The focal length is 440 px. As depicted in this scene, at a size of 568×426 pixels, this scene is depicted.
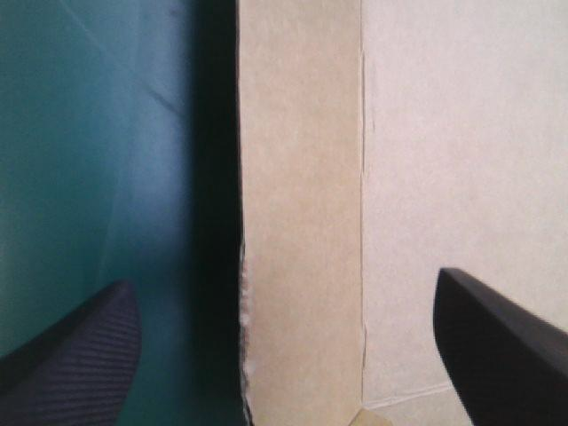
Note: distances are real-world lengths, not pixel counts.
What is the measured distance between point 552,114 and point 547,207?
5.8 cm

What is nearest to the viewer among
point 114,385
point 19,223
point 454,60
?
point 114,385

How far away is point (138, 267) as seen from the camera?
18.6cm

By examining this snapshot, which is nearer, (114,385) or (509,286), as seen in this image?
(114,385)

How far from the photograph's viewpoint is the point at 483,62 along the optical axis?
0.834 ft

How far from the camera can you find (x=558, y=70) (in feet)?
0.90

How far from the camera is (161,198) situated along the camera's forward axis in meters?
0.19

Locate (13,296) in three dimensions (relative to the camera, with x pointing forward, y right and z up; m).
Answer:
(0.169, -0.102, -0.040)

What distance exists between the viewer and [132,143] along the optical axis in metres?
0.19

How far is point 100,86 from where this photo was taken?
0.18 meters

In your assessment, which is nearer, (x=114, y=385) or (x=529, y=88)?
(x=114, y=385)

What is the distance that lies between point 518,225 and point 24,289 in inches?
10.04

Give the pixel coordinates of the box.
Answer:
[302,177]

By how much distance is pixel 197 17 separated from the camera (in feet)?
0.64

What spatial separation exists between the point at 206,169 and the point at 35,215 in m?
0.07

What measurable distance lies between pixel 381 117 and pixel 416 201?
0.160ft

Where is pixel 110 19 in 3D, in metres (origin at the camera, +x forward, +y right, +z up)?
(0.185, -0.071, 0.071)

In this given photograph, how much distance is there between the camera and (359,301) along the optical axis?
22.3cm
